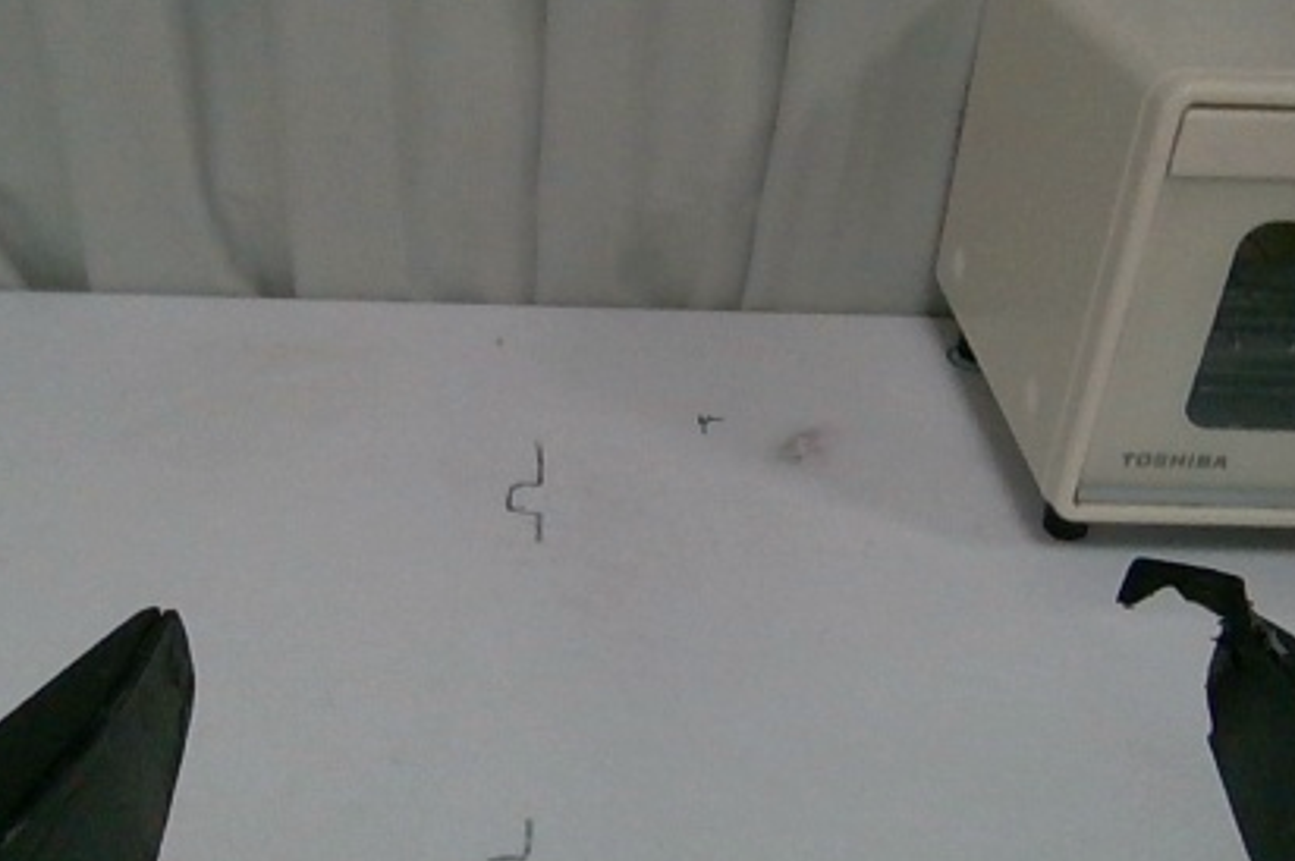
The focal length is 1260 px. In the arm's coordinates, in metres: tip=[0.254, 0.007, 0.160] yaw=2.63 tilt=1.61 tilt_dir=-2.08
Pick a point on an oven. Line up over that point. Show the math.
Oven: at (1271, 256)
Where the gripper would land: below the image
Error right in the image ≈ 0.238 m
Error up in the image ≈ 0.315 m
Image right, in the arm's axes = (cos(yaw), sin(yaw)) = (cos(2.63), sin(2.63)) = (-0.872, 0.490)
Image up, in the arm's axes = (-sin(yaw), cos(yaw)) = (-0.490, -0.872)
Move = error right · image right + error up · image up = 0.238 · (-0.872, 0.490) + 0.315 · (-0.490, -0.872) = (-0.362, -0.158) m
Goal = tip + move = (0.254, 0.007) + (-0.362, -0.158) = (-0.108, -0.151) m
Distance to move = √((-0.362)² + (-0.158)²) = 0.395 m
Lined up before moving (within 0.02 m)? 0.395 ≥ 0.02, so no
